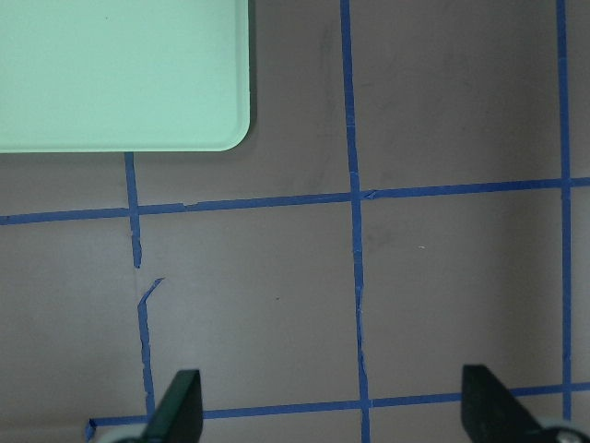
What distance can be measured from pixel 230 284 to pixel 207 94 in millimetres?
208

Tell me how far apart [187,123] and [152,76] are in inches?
2.41

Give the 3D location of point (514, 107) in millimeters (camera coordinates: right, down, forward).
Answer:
(240, -127, 468)

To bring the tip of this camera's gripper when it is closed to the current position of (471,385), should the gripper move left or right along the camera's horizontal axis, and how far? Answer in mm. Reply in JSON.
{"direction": "right", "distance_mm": 44}

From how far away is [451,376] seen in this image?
0.491 metres

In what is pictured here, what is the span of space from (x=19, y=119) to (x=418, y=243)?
45.2 cm

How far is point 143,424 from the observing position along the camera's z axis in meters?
0.488

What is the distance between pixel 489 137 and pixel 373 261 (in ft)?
0.609

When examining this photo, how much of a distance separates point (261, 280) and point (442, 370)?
0.761 feet

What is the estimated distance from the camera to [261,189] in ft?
1.542

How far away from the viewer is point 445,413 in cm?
49.5

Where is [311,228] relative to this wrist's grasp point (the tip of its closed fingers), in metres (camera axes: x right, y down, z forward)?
(0.004, -0.052, 0.314)

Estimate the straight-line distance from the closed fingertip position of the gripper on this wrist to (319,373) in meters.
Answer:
0.347

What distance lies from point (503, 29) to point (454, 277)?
27.5 centimetres

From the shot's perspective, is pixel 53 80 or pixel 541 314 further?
pixel 541 314

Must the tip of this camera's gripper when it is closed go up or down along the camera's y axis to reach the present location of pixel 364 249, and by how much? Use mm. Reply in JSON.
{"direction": "up", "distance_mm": 28}

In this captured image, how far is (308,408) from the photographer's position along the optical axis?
491 millimetres

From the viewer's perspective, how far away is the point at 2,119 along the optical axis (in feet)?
1.494

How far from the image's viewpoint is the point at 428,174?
472mm

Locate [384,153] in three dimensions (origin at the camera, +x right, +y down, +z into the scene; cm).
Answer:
(9.7, -7.6, 47.0)

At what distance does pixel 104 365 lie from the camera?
0.482 m

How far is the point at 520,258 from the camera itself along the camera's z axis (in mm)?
482

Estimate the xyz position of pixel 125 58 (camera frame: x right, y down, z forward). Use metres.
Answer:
(-0.181, -0.174, 0.453)
